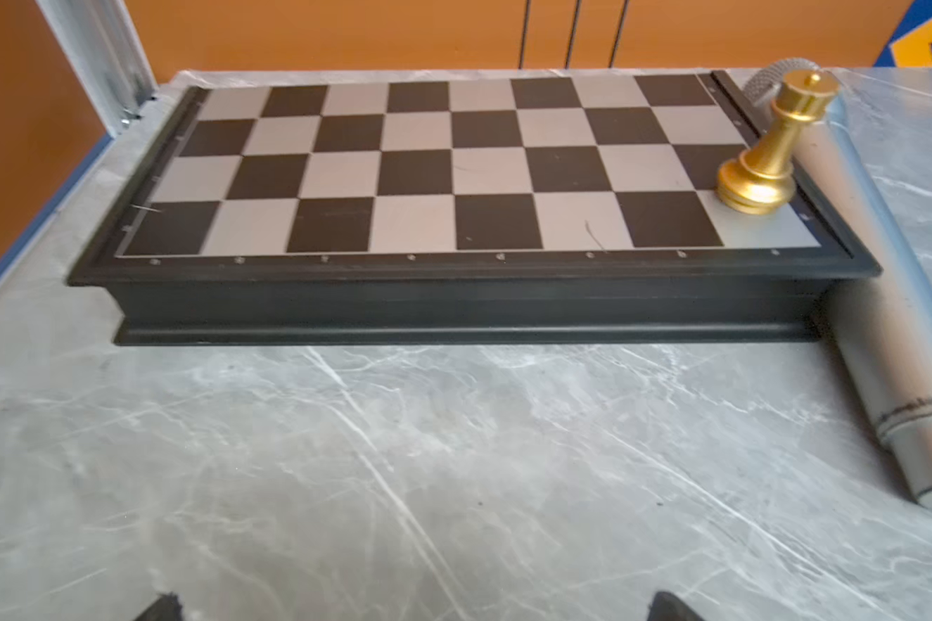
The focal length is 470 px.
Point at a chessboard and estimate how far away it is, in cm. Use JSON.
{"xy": [416, 165], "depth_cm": 23.0}
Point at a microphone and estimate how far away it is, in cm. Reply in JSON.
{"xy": [897, 347], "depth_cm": 16.9}
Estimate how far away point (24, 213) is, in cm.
34.0
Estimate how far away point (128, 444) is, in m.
0.190
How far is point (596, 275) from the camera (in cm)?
18.2
